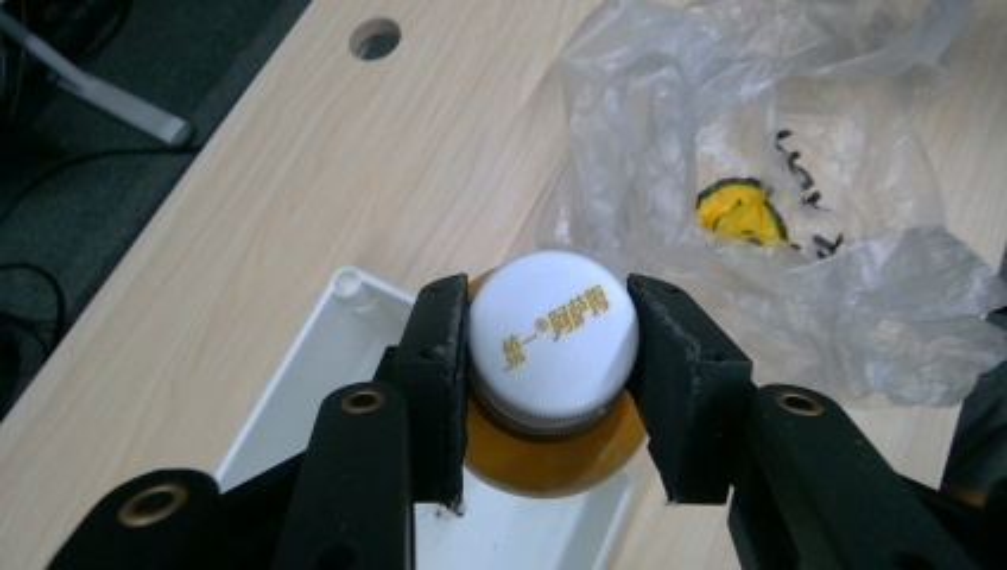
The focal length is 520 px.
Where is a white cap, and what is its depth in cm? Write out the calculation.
Location: (554, 338)
Opposite edges: (553, 252), (553, 431)
Size in the image = 431 − 252 = 179 px
Real size ≈ 3.2 cm
Depth = focal length × real size / size in the image = 520 × 3.2 / 179 = 9.3 cm
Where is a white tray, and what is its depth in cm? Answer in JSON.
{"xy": [516, 530], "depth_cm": 32.7}
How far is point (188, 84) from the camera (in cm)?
138.3
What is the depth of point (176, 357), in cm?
39.6
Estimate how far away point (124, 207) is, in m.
1.299
